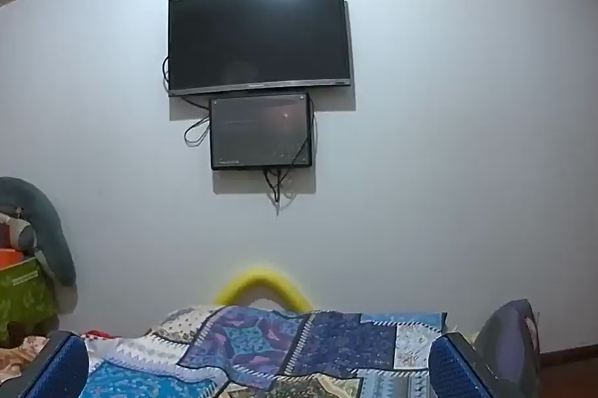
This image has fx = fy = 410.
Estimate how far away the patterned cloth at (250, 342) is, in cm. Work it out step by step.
Actual size ≈ 19.0 cm
Edges: (203, 327), (289, 355)
Size in the image = √((289 − 203)² + (355 − 327)²) = 90 px
Depth = focal length × actual size / size in the image = 410 × 19.0 / 90 = 86.6 cm
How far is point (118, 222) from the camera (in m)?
1.72
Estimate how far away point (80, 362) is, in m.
0.11
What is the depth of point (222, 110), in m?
1.52
